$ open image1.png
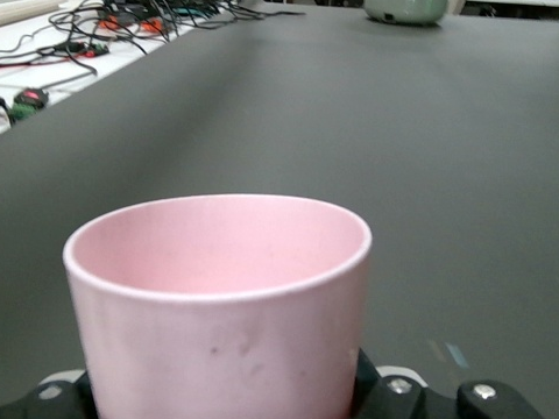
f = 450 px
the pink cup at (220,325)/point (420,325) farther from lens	point (420,325)
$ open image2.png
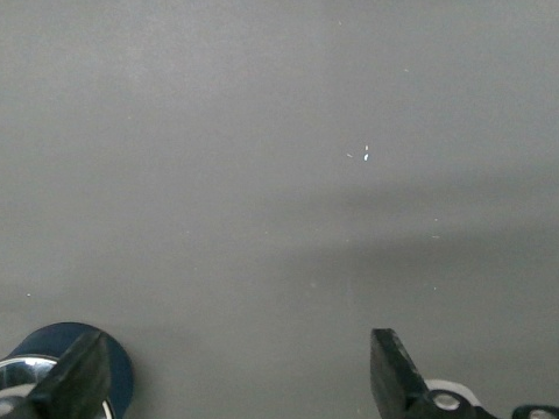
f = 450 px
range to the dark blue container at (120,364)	55.4 centimeters
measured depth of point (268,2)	46.8 centimeters
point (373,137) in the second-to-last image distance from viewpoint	51.5 centimeters
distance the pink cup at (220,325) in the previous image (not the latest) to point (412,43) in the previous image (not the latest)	107.9 centimeters
